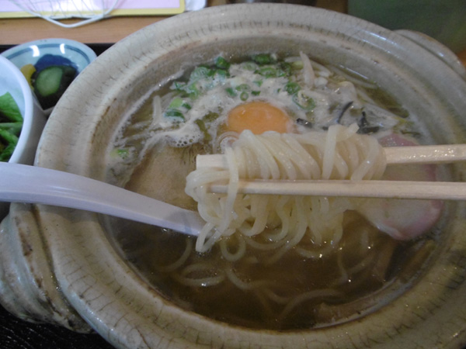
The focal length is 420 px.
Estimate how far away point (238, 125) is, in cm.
24.5
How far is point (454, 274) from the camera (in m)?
0.170
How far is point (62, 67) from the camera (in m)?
0.284
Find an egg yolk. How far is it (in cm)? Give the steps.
Pixel: (259, 119)
Edge pixels: (228, 116), (292, 122)
Apparent size = sqrt((292 - 228)^2 + (122 - 116)^2) = 64 px
True size: about 3.8 cm
Depth = focal length * true size / apparent size = 420 * 3.8 / 64 = 24.9 cm
